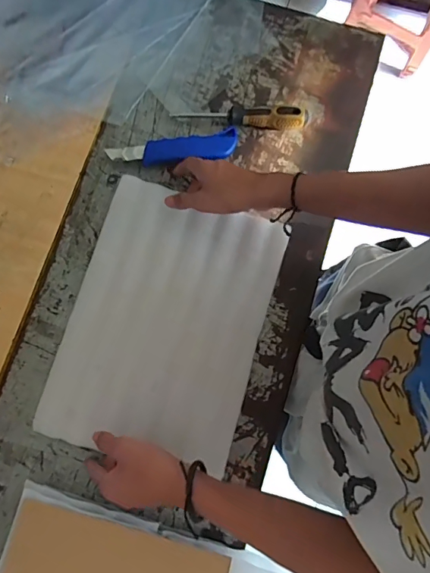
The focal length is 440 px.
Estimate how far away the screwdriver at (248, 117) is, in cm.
60.3
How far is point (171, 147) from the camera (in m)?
0.587
